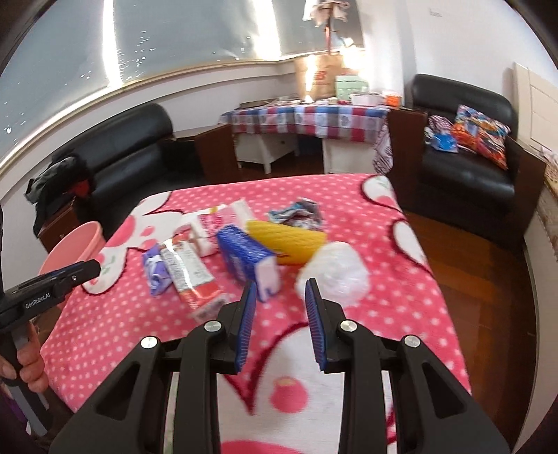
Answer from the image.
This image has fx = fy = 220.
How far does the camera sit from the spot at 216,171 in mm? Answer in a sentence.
The spot at 216,171 sits 870 mm from the camera.
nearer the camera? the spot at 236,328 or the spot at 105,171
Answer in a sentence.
Of the spot at 236,328 and the spot at 105,171, nearest the camera position is the spot at 236,328.
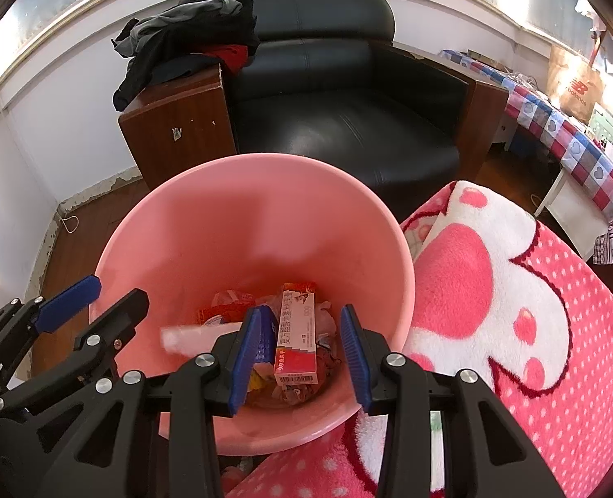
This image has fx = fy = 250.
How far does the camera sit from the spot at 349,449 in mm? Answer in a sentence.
The spot at 349,449 sits 99 mm from the camera.
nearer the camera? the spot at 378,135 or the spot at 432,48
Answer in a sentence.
Of the spot at 378,135 and the spot at 432,48, nearest the camera position is the spot at 378,135.
